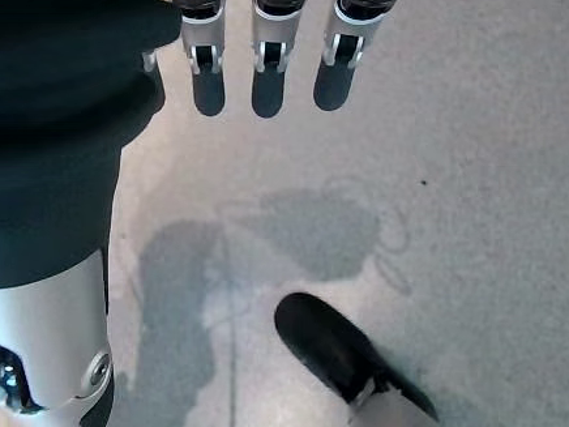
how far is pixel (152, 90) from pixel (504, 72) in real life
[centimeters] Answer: roughly 55.6 centimeters
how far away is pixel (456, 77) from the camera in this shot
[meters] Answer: roughly 0.534 meters
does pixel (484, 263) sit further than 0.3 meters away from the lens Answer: yep
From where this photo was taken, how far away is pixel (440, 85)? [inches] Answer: roughly 21.0 inches
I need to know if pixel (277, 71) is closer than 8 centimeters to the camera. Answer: nope
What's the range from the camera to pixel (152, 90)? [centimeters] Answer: roughly 7.6 centimeters
